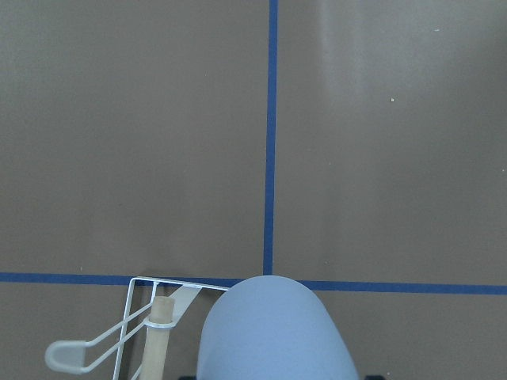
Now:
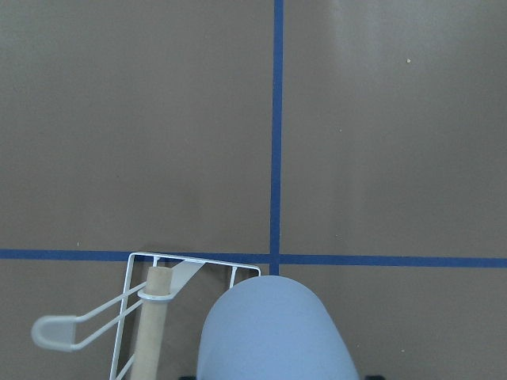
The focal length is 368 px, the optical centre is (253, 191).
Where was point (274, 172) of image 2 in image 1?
[268, 202]
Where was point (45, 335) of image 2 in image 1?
[58, 359]
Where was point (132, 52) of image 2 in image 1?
[136, 89]
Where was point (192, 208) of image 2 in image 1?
[191, 236]
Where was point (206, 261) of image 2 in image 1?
[203, 286]
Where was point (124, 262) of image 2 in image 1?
[125, 286]
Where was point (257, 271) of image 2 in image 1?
hidden
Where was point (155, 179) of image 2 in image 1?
[156, 208]
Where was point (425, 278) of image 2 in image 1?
[409, 303]
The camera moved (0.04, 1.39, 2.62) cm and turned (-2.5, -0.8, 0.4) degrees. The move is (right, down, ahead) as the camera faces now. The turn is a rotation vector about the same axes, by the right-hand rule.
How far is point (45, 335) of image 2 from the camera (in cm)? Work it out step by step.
Same point in image 1: (58, 359)
Lens distortion: small
Corrected for the turn = (58, 359) rotated by (2.5, 0.8, -0.4) degrees = (69, 340)
Disparity in x = 69 − 45 = 24 px
Pixels from centre = 69 − 253 = -184 px
Depth = (focal length × move right − pixels from centre × move ahead) ÷ disparity = (368 × 0.04 − (-184) × 2.62) ÷ 24 = (14.72 − (-482.08)) ÷ 24 = 496.8 ÷ 24 = 20.7 cm
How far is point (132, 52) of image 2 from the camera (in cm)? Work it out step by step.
Same point in image 1: (136, 89)
Lens distortion: small
Corrected for the turn = (136, 89) rotated by (2.5, 0.8, -0.4) degrees = (139, 73)
Disparity in y = 73 − 52 = 21 px
Pixels from centre = 73 − 191 = -118 px
Depth = (focal length × move down − pixels from centre × move ahead) ÷ disparity = (368 × 1.39 − (-118) × 2.62) ÷ 21 = (511.52 − (-309.16)) ÷ 21 = 820.68 ÷ 21 = 39.1 cm
